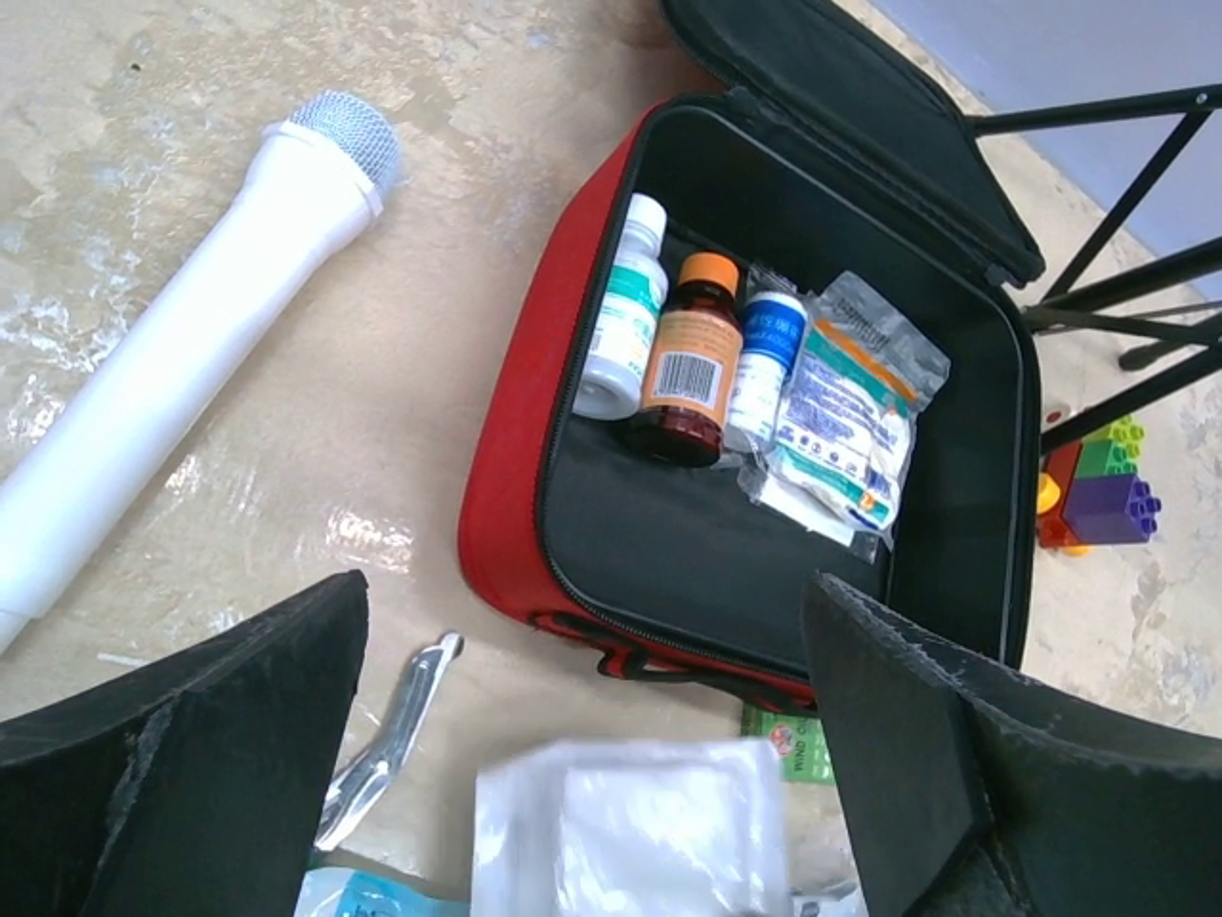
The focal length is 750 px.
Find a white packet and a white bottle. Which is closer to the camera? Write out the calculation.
White packet: pixel (625, 830), depth ≈ 24.7 cm
White bottle: pixel (613, 373), depth ≈ 30.5 cm
Comparison: 24.7 < 30.5
Closer to the camera: white packet
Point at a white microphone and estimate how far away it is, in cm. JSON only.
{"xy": [325, 170], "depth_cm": 26.8}
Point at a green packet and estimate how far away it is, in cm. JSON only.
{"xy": [799, 744], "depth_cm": 36.0}
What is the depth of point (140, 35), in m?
0.288
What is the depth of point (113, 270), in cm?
26.9
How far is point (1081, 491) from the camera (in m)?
0.476
